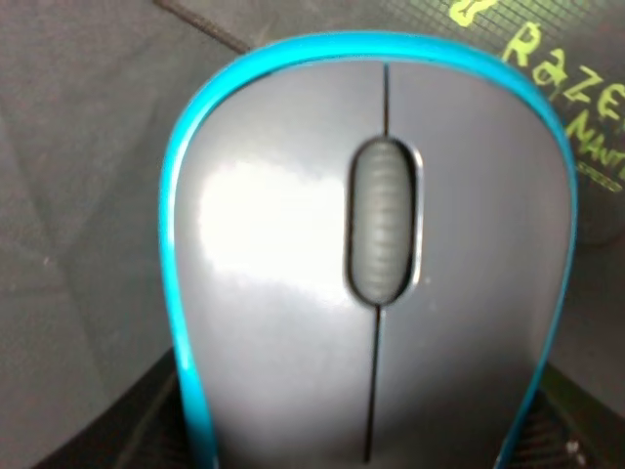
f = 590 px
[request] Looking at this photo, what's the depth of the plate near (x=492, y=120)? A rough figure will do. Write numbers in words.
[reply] no plate in view
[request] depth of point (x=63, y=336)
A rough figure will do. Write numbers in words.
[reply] ten inches
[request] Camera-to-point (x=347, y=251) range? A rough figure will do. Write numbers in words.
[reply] three inches
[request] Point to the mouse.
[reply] (x=370, y=274)
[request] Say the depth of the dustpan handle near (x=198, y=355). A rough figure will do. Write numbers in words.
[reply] no dustpan handle in view
